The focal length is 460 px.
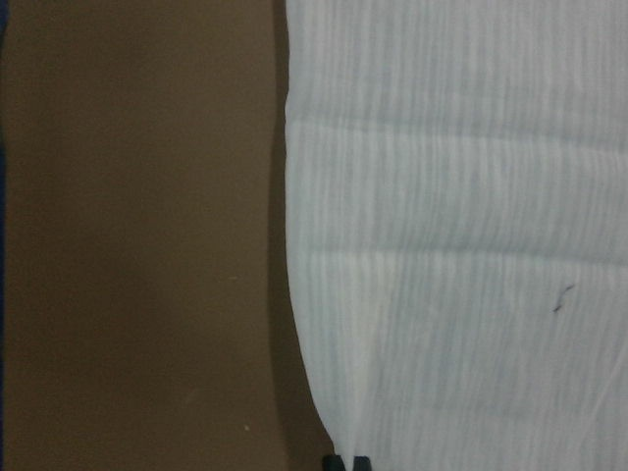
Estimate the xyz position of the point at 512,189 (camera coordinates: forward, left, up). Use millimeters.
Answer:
(163, -71, 17)

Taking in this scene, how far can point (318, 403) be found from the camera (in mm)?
157

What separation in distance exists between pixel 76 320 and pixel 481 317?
140 mm

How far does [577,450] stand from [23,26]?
0.25 m

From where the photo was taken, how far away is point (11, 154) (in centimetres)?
14.8

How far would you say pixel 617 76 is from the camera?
16.8 cm

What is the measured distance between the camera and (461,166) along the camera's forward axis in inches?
6.38

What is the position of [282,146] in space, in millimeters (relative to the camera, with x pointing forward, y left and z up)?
(157, 11, 31)

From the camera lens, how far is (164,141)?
0.503ft

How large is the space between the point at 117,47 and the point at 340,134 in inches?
3.14

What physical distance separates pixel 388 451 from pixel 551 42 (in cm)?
16.0

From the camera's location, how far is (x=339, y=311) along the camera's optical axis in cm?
15.9

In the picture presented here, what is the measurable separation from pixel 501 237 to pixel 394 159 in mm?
48

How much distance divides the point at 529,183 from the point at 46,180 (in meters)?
0.17

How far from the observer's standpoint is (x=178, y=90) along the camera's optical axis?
0.503 ft

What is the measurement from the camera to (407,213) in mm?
160

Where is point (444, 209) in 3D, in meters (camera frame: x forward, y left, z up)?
(0.161, -0.046, 0.010)

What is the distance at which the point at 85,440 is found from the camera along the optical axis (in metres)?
0.15
